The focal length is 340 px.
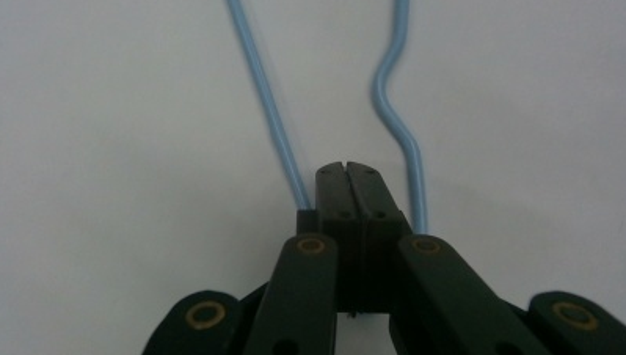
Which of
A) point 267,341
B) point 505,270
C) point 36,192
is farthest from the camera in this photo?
point 36,192

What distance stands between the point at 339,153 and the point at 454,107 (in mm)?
41

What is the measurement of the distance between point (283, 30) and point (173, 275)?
0.095m

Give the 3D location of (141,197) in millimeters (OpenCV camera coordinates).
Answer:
(-61, 7, 122)

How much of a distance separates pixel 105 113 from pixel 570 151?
16.2 cm

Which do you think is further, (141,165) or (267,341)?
(141,165)

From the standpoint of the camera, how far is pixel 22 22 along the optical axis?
0.453 feet

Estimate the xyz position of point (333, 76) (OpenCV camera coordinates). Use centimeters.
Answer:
(0.7, -3.6, 12.0)

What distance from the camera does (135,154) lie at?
124 mm

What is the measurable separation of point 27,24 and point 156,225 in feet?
0.333

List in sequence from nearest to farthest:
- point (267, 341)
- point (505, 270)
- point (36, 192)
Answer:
point (267, 341)
point (505, 270)
point (36, 192)

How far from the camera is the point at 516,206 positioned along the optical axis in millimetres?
106

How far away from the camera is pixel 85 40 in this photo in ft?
0.439

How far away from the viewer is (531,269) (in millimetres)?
103

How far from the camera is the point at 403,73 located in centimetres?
11.7

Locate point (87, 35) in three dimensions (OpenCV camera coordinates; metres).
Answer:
(-0.089, -0.056, 0.134)

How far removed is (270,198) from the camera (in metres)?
0.116

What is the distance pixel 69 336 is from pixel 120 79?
0.308ft

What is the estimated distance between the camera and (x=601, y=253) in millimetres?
101

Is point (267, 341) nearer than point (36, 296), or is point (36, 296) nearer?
point (267, 341)

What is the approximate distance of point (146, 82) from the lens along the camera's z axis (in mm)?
128

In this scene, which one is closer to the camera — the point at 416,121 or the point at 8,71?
the point at 416,121

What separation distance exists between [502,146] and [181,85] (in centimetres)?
11.4
